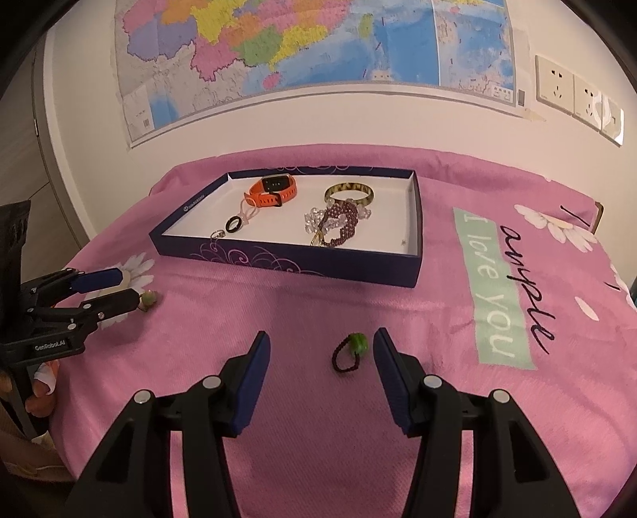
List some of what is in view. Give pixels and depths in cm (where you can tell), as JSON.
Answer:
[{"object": "bead ring", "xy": [148, 298]}, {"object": "map", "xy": [279, 44]}, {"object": "tortoise-pattern bangle", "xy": [350, 193]}, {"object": "small silver ring", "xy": [217, 234]}, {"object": "dark blue tray", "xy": [287, 263], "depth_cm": 20.3}, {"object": "green bead", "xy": [358, 343], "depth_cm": 14.0}]

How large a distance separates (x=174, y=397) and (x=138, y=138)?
73.8 centimetres

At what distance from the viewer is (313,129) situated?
1.223 ft

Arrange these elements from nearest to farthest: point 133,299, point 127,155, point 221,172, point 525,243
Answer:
1. point 133,299
2. point 525,243
3. point 221,172
4. point 127,155

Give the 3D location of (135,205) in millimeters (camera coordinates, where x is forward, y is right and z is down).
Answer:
(454, -453, -172)

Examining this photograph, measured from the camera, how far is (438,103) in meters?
0.276

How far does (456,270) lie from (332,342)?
12.5 cm

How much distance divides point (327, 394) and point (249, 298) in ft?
0.335

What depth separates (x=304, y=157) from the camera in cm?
38.8

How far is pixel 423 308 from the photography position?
0.544ft

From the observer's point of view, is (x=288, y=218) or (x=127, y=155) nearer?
(x=288, y=218)

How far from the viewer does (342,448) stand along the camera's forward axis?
0.104 metres

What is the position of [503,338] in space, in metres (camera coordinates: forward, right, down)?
(0.134, 0.131, 0.045)

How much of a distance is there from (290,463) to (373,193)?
0.286m

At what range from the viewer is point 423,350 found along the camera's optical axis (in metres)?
0.141

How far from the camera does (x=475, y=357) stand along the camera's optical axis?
129 mm

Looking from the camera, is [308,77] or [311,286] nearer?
[311,286]

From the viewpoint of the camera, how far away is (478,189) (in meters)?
0.317
